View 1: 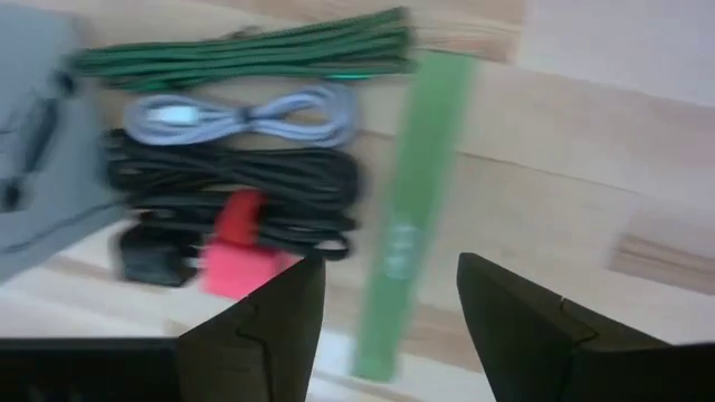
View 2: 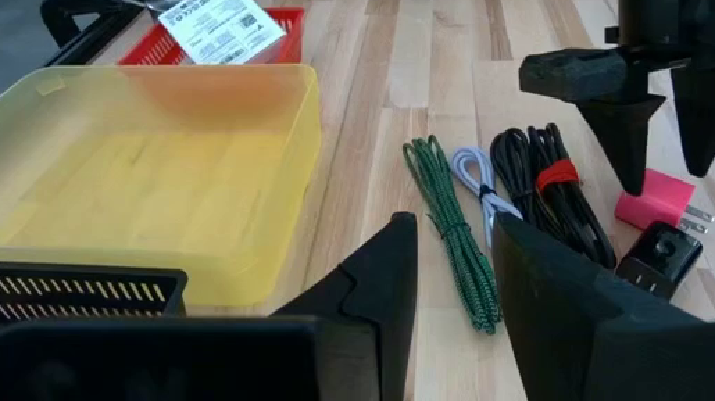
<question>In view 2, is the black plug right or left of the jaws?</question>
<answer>right</answer>
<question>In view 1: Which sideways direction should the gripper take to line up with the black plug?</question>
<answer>left</answer>
